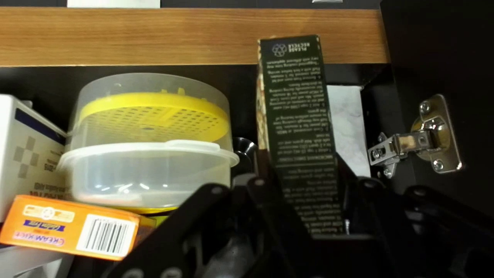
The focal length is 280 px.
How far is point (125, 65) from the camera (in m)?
0.238
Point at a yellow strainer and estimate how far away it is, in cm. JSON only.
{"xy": [154, 112], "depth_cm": 24.8}
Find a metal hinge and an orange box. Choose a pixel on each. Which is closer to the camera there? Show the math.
Metal hinge: pixel (424, 139), depth: about 20.7 cm
Orange box: pixel (73, 225), depth: about 24.2 cm
Comparison: 20.7 < 24.2
Closer: metal hinge
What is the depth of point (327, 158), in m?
0.140
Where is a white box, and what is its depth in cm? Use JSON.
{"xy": [31, 154], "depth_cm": 28.0}
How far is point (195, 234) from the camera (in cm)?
9.4
